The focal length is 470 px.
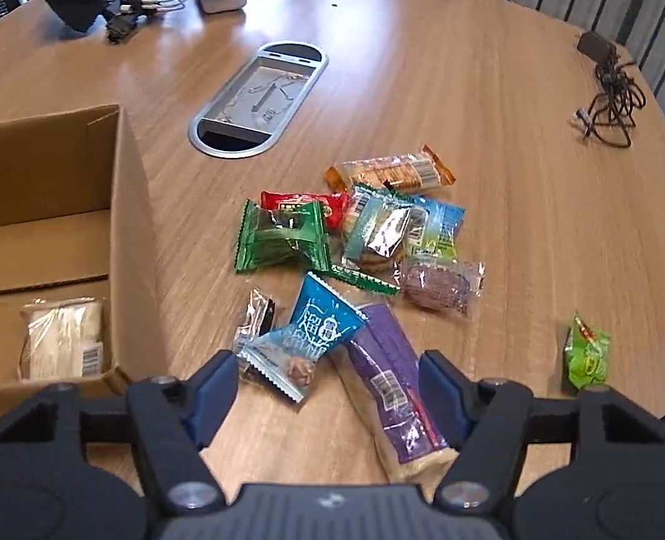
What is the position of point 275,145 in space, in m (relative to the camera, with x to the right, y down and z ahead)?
(-0.054, -0.117, 0.426)

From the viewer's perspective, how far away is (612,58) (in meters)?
0.67

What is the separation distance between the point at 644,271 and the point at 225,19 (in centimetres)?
62.8

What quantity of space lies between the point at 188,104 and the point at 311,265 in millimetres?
253

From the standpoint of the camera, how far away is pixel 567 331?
336mm

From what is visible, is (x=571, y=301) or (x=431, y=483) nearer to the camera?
(x=431, y=483)

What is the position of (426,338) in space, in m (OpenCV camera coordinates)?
(0.066, 0.048, 0.319)

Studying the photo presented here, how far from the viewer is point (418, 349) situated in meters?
0.31

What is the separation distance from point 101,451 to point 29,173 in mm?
210

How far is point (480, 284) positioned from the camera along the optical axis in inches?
13.40

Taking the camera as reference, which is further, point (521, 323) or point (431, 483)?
point (521, 323)

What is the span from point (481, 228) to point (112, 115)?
1.019 ft

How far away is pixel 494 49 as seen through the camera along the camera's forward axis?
0.64 m

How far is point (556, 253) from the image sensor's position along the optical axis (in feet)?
1.26

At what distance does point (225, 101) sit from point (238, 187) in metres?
0.14

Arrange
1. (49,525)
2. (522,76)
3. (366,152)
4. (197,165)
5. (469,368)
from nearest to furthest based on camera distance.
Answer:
(49,525), (469,368), (197,165), (366,152), (522,76)

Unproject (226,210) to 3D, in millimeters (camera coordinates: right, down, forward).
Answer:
(-85, -48, 369)

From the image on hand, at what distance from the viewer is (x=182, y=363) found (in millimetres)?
285

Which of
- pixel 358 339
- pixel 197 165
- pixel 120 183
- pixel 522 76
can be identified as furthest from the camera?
pixel 522 76

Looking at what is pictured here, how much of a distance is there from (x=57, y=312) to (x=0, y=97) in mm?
387

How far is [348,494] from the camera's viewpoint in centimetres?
6.1

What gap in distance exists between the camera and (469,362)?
311 mm
